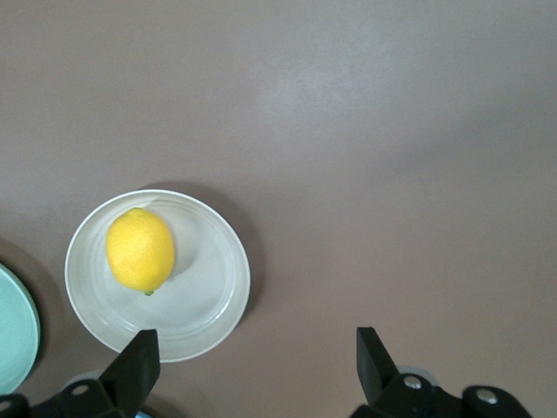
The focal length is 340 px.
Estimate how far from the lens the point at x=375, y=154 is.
14.7 inches.
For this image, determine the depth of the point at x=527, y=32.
14.0 inches.
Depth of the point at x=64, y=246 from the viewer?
14.9 inches.
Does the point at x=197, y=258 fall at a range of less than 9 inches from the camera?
No.
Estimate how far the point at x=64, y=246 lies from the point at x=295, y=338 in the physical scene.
11.3 inches.
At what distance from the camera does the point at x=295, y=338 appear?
16.2 inches.
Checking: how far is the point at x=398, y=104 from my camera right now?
14.4 inches.
